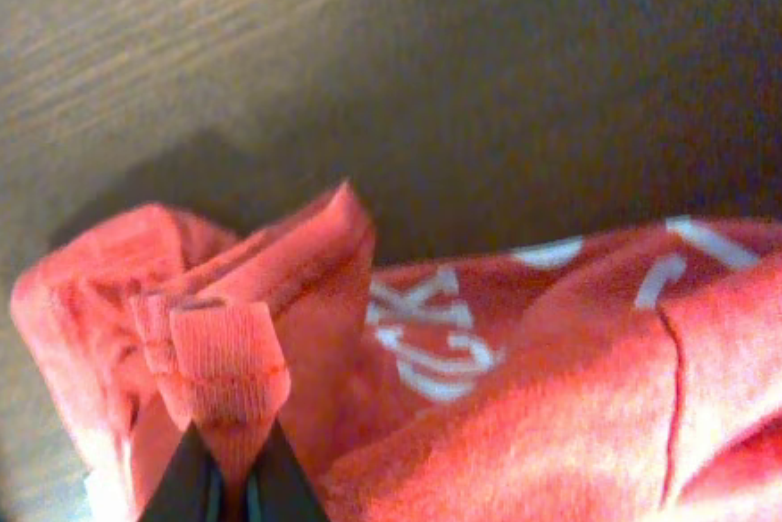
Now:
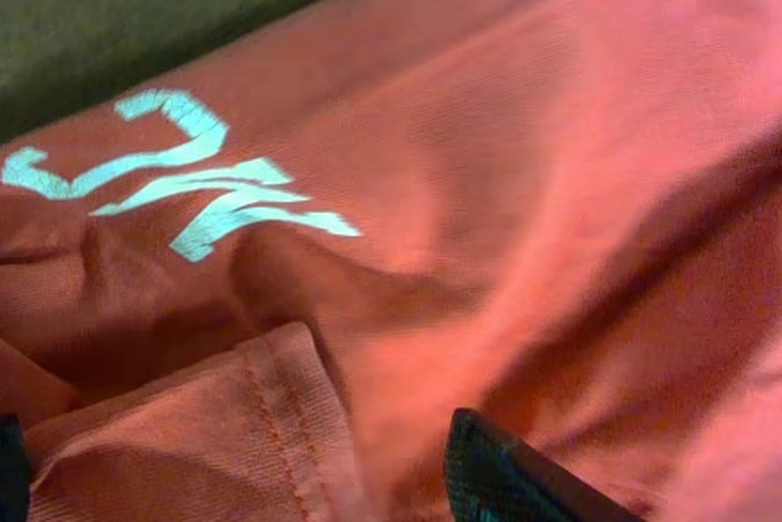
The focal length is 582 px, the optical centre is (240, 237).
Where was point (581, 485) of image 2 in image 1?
on the gripper
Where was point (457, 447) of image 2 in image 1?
on the gripper
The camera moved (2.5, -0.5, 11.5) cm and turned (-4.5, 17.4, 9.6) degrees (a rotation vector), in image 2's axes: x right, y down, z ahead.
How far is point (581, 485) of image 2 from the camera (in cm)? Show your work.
Match in image 1: it moves with the camera, so can't triangulate
Depth by eye ≈ 6.8 cm
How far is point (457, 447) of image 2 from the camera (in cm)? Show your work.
Match in image 1: it moves with the camera, so can't triangulate
Depth by eye ≈ 9.2 cm
